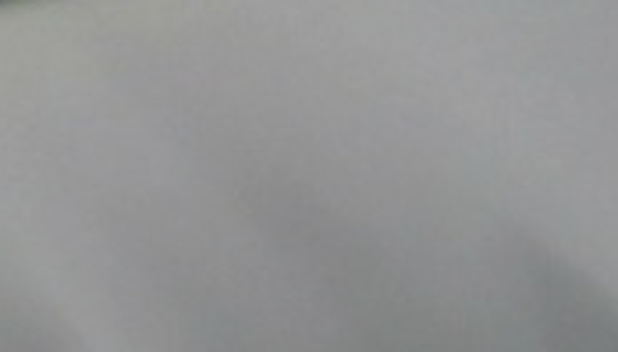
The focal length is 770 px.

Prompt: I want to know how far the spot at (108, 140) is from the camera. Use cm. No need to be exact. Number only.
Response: 15

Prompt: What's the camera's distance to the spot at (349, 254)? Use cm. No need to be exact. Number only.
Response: 14

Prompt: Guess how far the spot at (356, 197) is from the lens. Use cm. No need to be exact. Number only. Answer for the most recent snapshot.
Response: 15

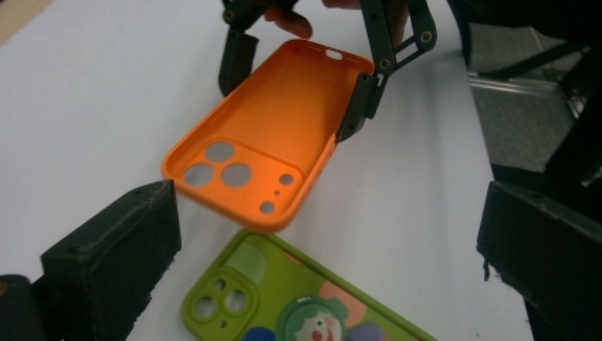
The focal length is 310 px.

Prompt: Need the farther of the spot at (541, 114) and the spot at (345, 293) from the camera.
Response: spot at (541, 114)

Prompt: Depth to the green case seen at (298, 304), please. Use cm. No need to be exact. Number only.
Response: 19

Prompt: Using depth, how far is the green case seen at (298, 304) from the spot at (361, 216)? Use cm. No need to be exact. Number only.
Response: 8

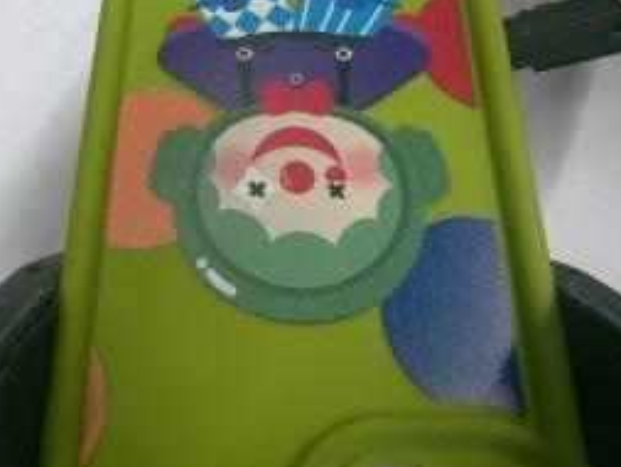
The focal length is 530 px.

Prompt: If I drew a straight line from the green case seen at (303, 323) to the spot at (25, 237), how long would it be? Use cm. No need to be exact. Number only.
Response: 13

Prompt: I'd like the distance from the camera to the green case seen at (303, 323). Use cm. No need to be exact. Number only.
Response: 7

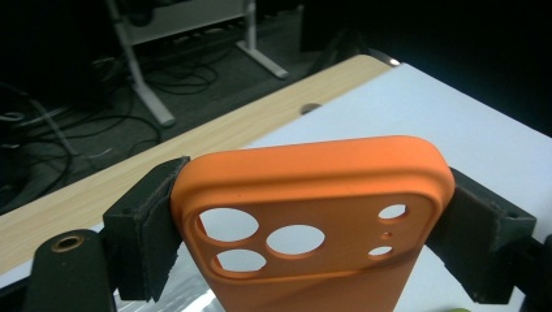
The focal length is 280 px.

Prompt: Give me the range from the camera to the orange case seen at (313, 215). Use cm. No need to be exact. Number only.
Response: 7

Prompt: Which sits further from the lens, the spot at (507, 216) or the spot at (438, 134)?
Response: spot at (438, 134)

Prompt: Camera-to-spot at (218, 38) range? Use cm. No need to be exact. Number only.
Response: 201

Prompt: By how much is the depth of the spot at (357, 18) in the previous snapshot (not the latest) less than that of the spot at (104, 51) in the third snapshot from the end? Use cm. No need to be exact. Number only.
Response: 23

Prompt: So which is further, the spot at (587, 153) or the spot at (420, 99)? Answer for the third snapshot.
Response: spot at (587, 153)

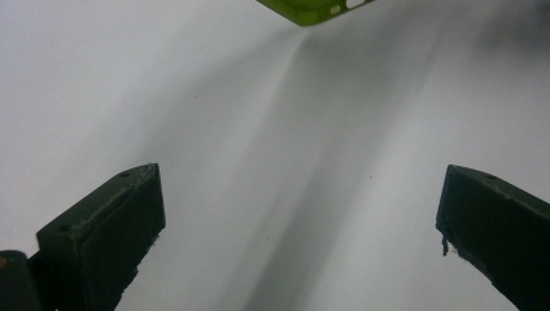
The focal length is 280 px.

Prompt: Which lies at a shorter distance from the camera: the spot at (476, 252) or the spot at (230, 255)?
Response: spot at (476, 252)

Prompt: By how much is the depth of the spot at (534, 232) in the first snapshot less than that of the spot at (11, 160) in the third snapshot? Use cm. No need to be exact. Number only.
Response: 2

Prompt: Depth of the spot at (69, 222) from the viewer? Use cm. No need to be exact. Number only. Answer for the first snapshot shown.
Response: 14

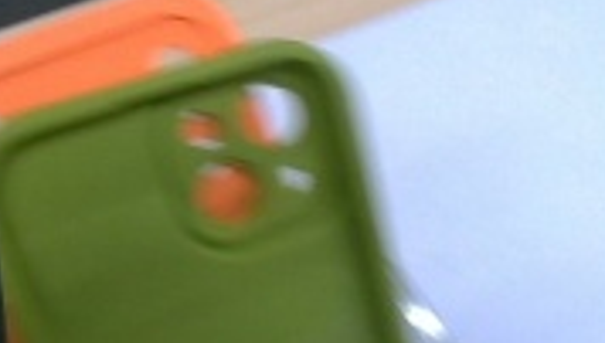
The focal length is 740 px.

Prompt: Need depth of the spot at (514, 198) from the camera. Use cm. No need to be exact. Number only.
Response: 27

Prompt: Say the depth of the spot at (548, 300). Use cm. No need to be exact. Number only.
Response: 25

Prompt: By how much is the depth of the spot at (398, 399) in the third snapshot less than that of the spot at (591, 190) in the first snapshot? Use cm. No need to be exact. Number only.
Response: 8

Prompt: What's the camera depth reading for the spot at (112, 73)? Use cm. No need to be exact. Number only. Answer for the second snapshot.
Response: 31

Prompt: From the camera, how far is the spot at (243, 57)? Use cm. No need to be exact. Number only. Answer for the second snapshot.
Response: 19

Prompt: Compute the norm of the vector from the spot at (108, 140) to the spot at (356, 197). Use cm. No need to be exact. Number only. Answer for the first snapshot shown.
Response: 5

